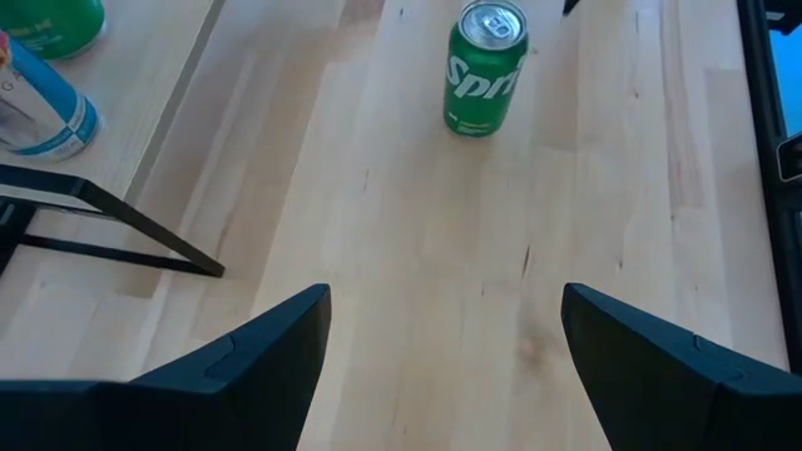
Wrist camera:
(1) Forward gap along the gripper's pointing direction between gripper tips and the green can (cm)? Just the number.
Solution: 25.5
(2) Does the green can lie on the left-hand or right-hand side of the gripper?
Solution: right
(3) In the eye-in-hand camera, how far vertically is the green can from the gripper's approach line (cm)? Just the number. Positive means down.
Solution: -6.5
